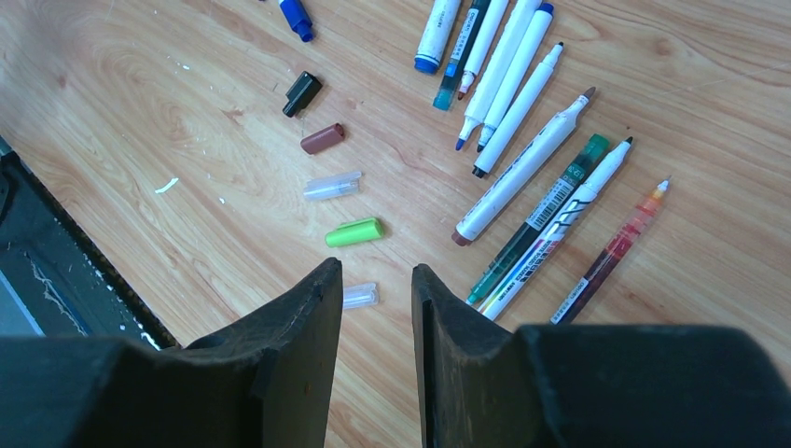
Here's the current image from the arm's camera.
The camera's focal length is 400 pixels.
remaining stroke from the fingertips to the green cap @ (361,231) (m) = 0.083
gap fingertips the green-capped pen @ (580,167) (m) = 0.131
the blue cap @ (423,65) lateral offset from jaws (m; count left as positive) = -0.025
the green cap @ (361,231) left/right from fingers (m; count left as positive) = 0.014
